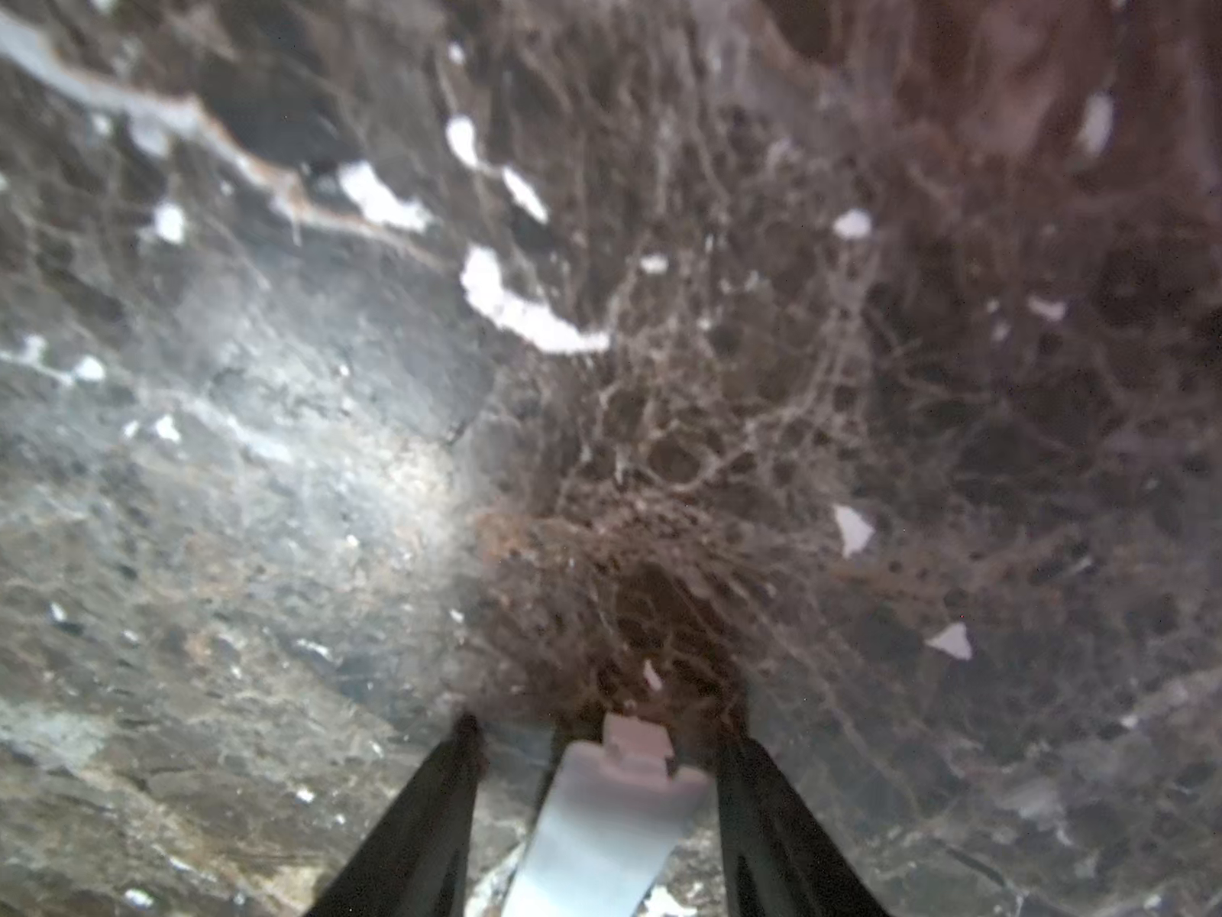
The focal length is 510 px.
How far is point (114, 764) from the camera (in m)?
0.100
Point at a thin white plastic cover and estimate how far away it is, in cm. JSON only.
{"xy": [616, 813], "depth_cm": 8.6}
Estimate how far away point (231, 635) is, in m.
0.089
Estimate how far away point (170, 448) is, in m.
0.078
